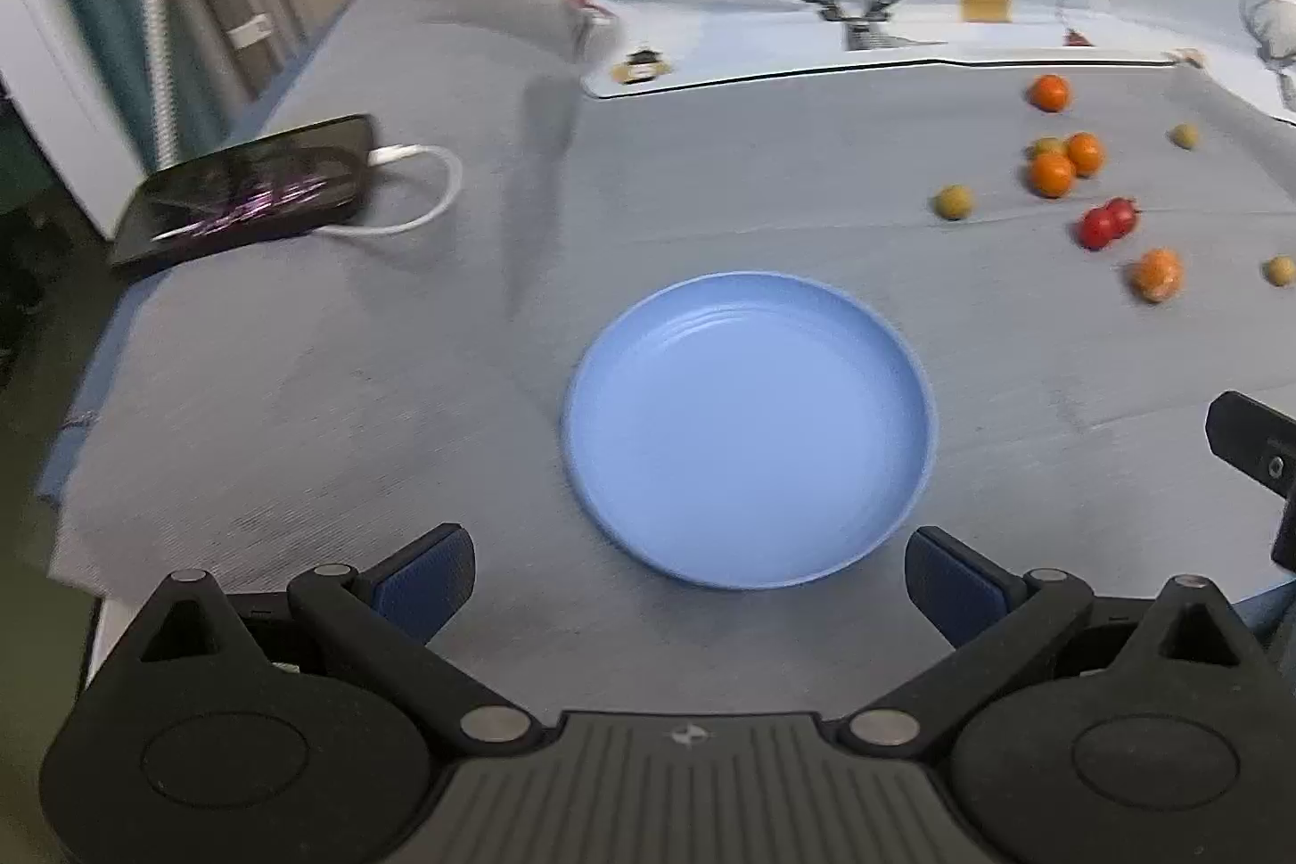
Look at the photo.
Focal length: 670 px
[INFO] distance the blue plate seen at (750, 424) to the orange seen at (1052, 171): 334 mm.
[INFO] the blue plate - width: 200 mm.
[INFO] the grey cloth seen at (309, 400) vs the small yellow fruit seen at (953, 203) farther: The small yellow fruit.
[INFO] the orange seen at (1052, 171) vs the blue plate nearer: The blue plate.
